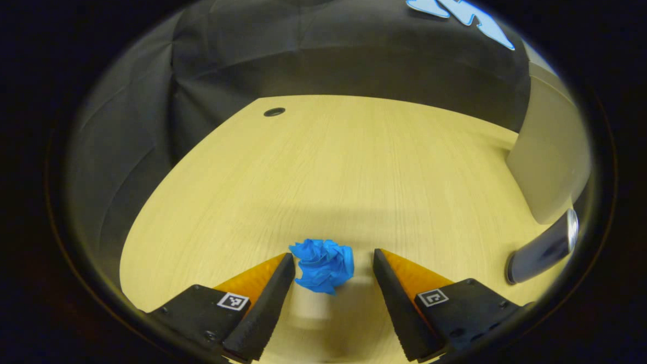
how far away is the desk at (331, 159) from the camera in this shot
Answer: 27.7 cm
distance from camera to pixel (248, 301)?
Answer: 6.8 cm
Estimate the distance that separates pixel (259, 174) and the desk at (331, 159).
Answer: 11.8 cm
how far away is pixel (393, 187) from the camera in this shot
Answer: 22.7 cm
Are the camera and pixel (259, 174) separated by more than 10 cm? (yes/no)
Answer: Yes
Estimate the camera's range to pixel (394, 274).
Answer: 10.1 cm
